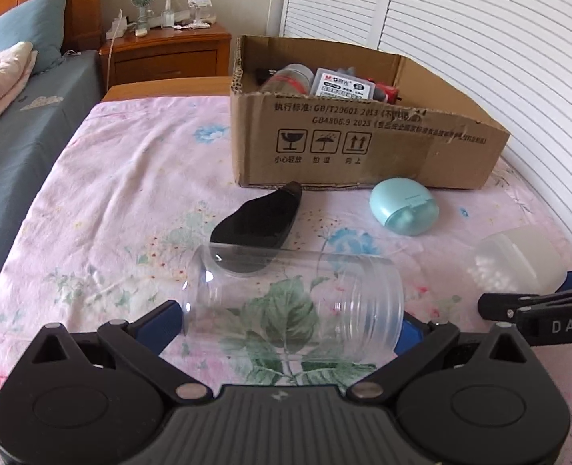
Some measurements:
The direct distance between the surface at [173, 96] and the surface at [84, 281] works out to 0.269 metres.
The distance of the surface at [183, 24] from the surface at [211, 353] is about 1.316 metres.
Relative to the camera, the surface at [173, 96] is deeper than the surface at [229, 239] by 0.154 metres.
The surface at [211, 353] is at a depth of 0.138 metres.
The depth of the surface at [183, 24] is 0.973 metres.
